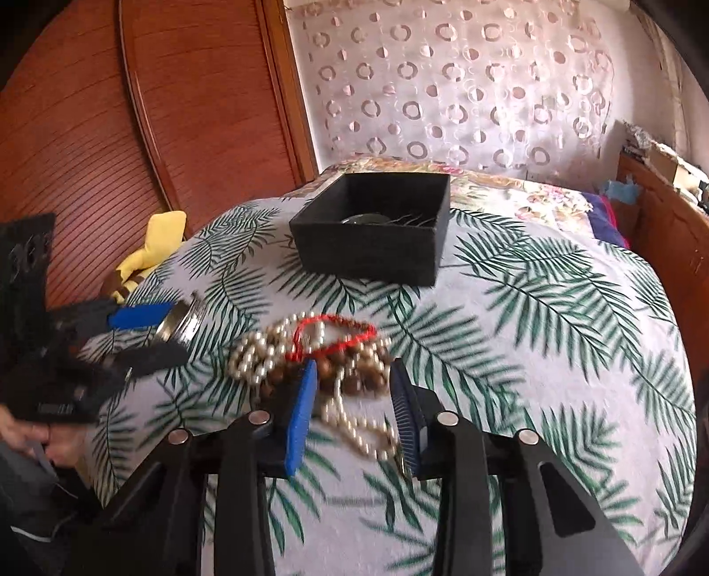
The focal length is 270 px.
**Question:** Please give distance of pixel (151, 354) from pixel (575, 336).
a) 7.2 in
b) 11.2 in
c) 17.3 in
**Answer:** b

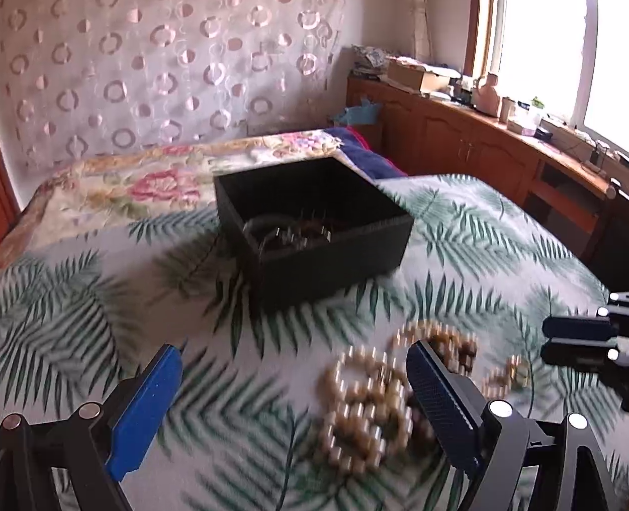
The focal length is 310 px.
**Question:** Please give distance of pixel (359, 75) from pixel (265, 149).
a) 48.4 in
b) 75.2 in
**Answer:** a

